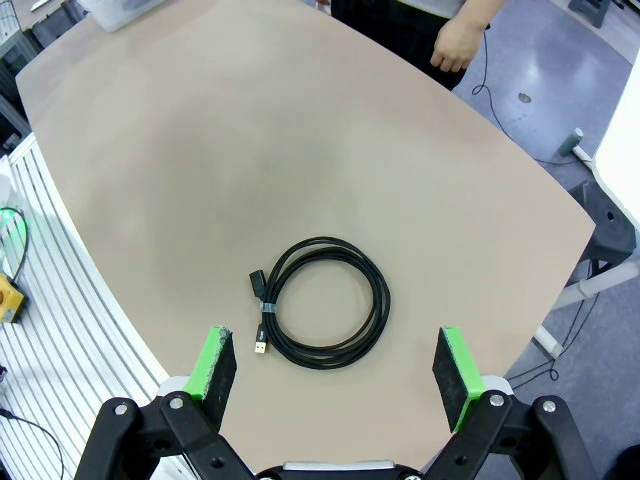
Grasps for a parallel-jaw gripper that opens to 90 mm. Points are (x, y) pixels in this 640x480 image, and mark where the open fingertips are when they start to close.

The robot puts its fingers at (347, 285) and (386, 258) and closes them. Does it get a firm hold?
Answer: Yes

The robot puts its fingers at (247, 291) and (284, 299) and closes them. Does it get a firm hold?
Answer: Yes

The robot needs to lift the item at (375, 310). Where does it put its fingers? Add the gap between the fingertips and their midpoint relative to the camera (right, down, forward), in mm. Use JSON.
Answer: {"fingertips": [[254, 309], [286, 306]], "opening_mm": 40, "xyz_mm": [-61, 70, 430]}

